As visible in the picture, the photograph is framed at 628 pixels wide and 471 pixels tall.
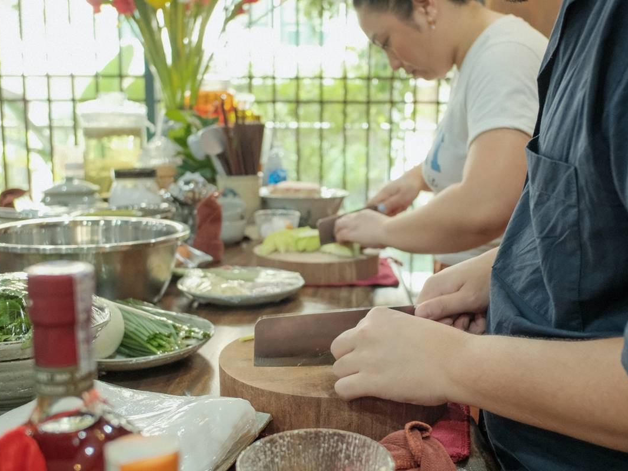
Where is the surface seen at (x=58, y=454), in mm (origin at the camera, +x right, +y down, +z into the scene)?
(-148, 127, 416)

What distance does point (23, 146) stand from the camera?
5496 millimetres

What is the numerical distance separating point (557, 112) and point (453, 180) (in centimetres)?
148

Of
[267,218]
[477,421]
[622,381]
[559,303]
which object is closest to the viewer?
[622,381]

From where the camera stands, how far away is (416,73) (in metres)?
2.30

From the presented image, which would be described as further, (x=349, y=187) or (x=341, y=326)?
(x=349, y=187)

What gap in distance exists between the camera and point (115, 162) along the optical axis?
10.3 ft

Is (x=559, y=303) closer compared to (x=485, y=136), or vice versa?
(x=559, y=303)

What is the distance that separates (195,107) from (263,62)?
166cm

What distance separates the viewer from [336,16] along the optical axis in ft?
15.9

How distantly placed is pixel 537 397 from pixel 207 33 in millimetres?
2927

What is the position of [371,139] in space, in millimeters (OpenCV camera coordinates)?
(442, -736, 5410)

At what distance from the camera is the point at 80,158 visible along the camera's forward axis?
10.5ft

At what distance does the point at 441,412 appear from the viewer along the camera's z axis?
954mm

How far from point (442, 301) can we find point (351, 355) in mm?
268

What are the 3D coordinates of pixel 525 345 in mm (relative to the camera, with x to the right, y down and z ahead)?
(222, 115, 736)

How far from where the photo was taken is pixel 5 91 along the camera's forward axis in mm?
5414

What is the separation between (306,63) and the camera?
5.00m

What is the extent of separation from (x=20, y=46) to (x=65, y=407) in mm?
5073

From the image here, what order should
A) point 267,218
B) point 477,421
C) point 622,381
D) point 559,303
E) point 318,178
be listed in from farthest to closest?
point 318,178, point 267,218, point 477,421, point 559,303, point 622,381

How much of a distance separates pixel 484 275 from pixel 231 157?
5.79 feet

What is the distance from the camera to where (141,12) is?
3.05 meters

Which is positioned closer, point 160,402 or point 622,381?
point 622,381
